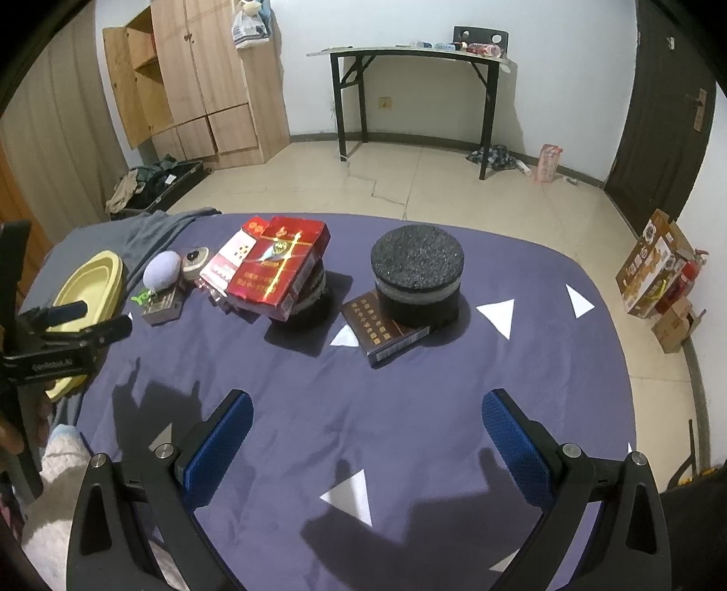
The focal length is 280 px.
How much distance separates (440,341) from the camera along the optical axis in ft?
0.830

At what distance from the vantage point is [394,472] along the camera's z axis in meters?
0.193

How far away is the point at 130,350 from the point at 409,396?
36.7 cm

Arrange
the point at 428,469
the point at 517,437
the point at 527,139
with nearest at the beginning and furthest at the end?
the point at 517,437
the point at 428,469
the point at 527,139

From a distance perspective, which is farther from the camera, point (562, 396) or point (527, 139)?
point (527, 139)

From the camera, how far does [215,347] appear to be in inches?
11.01

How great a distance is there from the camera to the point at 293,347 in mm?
269

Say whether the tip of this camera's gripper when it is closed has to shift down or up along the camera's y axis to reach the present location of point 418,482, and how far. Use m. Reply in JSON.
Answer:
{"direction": "down", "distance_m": 0.097}

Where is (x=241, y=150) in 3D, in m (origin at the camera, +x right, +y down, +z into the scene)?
(-0.893, -1.152, 1.665)

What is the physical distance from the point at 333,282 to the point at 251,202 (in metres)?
1.404

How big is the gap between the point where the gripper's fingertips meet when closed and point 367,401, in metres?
0.109

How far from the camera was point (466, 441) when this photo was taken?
199 mm

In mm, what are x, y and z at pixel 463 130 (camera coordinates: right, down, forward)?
(714, -1299, 1662)

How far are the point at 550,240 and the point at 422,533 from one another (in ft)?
4.689

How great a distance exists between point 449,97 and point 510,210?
38.47 inches

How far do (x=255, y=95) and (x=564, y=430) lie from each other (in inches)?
84.70

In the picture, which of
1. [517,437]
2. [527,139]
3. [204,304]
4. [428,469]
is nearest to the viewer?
[517,437]

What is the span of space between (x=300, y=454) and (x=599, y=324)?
1.114 feet

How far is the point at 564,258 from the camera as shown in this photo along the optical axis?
1.001 ft

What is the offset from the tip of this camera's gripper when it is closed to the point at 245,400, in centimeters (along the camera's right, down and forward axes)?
(-4.7, -0.1, -3.1)

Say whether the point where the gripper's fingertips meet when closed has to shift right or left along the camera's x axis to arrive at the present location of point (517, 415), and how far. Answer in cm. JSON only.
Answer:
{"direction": "right", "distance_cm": 5.2}

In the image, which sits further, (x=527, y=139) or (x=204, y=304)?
(x=527, y=139)

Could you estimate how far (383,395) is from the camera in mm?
232

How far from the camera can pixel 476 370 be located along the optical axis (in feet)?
0.764

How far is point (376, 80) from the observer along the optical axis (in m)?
1.499

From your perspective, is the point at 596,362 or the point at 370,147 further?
the point at 370,147

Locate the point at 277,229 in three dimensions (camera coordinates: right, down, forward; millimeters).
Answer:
(-82, -76, 250)
